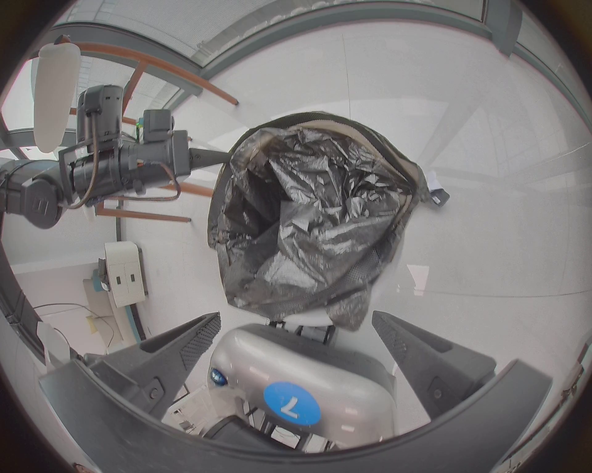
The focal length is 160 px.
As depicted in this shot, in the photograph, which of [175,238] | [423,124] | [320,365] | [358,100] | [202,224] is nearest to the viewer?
[320,365]

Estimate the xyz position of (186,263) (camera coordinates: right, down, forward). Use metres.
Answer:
(-0.576, 0.142, 0.740)

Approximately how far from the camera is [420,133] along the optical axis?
10.66 inches

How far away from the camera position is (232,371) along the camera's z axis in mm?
229

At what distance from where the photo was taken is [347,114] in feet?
1.128

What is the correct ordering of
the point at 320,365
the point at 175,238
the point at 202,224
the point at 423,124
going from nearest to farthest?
the point at 320,365 → the point at 423,124 → the point at 202,224 → the point at 175,238

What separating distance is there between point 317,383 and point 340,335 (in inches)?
8.49

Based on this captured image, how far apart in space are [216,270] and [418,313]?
698 millimetres

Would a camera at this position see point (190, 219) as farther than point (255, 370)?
Yes

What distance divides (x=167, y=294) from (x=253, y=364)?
111.9 centimetres

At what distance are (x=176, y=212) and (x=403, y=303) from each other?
3.445 ft

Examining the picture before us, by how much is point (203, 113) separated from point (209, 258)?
0.741 metres

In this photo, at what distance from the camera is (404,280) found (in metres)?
0.306

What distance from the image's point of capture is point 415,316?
0.296 meters

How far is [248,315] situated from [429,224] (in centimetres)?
63.5

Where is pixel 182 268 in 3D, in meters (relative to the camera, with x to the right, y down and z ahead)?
(-0.623, 0.176, 0.764)

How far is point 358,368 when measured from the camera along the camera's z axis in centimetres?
19.6

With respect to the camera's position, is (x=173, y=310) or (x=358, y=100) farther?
(x=173, y=310)

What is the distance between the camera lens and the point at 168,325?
101.9 centimetres

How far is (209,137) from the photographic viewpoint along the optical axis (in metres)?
0.594

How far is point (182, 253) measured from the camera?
0.751 metres

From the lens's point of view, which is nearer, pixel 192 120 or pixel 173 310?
pixel 192 120

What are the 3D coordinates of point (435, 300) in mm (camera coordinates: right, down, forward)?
(324, 145, 272)
